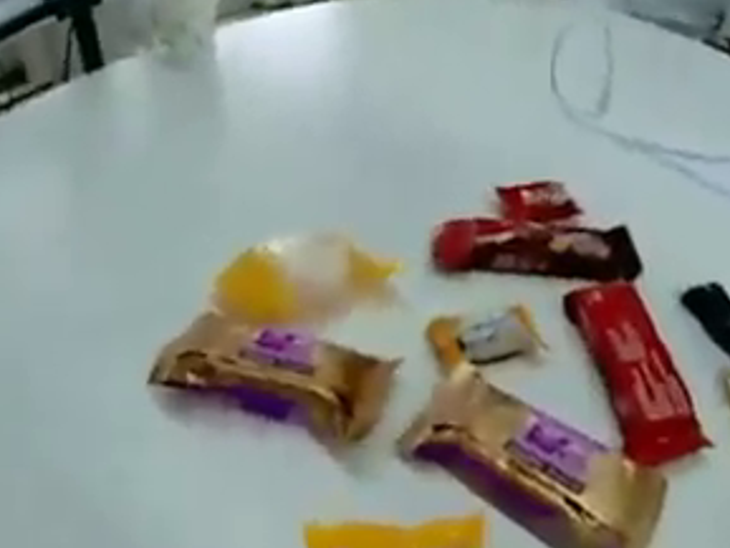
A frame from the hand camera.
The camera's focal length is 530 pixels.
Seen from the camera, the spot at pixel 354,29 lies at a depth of 59.3 centimeters.
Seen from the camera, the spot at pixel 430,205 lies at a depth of 28.0 centimeters.
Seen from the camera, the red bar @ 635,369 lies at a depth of 17.6 centimeters.
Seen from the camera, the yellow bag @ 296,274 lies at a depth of 20.4 centimeters.
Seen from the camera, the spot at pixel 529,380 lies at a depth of 18.9 centimeters.
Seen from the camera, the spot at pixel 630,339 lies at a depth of 18.6 centimeters.
